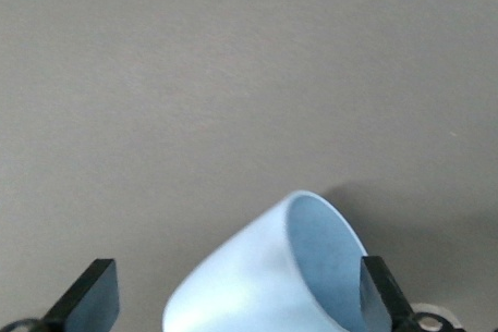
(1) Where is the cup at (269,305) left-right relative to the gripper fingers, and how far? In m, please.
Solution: right: 0.011 m
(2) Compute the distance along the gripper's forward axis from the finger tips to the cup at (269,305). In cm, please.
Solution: 1.9 cm
